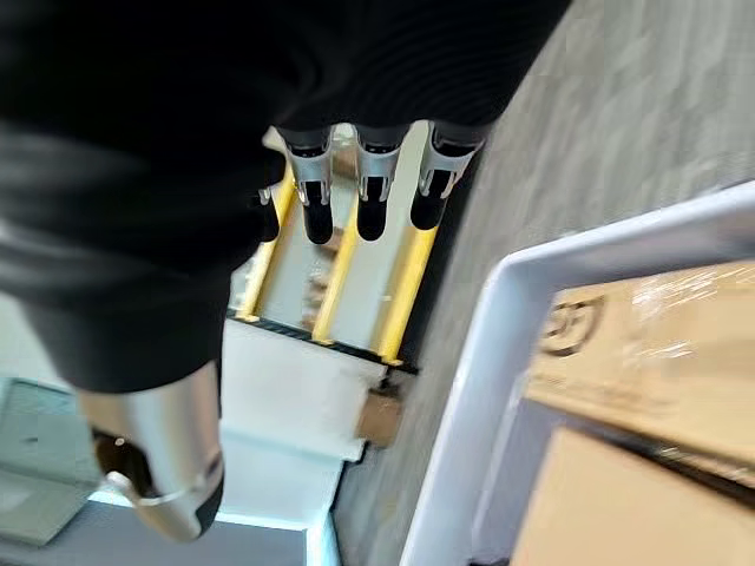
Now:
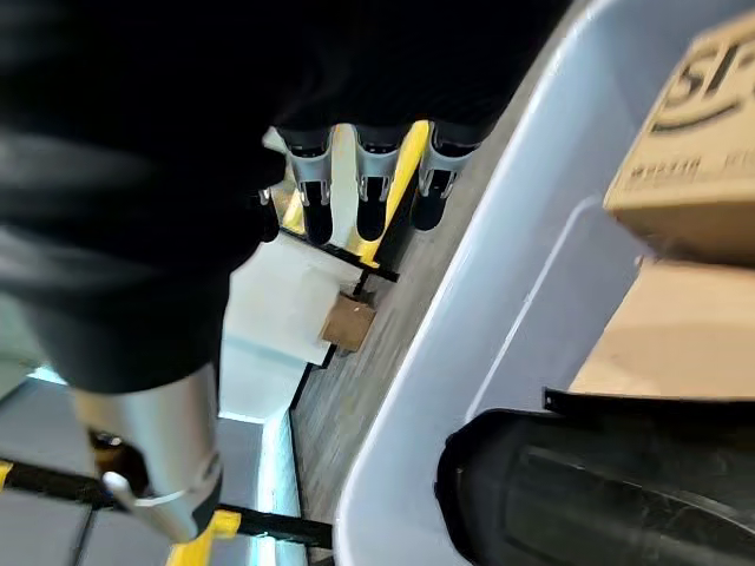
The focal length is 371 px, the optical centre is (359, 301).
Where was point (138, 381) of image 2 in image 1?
on the gripper
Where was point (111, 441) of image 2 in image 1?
on the gripper
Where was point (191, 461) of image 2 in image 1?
on the gripper
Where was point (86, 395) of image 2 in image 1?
on the gripper
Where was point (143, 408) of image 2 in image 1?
on the gripper
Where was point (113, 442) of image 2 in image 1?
on the gripper
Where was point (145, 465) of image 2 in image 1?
on the gripper
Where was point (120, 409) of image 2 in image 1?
on the gripper
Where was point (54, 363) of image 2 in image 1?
on the gripper
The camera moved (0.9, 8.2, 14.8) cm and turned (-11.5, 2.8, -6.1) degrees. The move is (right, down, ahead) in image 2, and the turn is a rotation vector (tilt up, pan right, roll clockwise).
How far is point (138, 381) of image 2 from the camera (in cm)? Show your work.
Same point in image 1: it moves with the camera, so can't triangulate
Estimated depth ≈ 6.3 cm
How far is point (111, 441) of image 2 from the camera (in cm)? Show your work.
Same point in image 1: it moves with the camera, so can't triangulate
Estimated depth ≈ 6.9 cm
